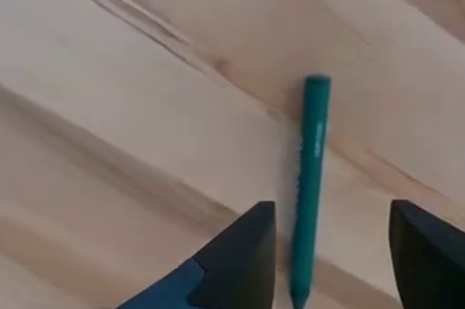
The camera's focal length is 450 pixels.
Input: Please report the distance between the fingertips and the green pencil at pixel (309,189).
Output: The green pencil at pixel (309,189) is 4.1 cm away.
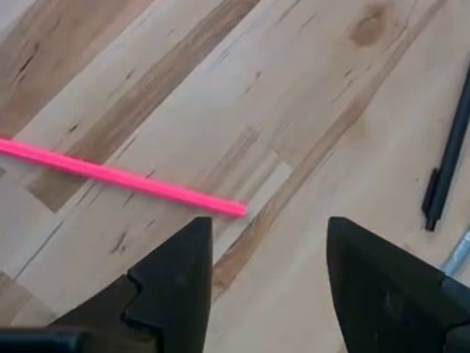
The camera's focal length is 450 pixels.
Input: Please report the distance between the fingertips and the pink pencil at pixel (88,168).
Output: The pink pencil at pixel (88,168) is 17.0 cm away.
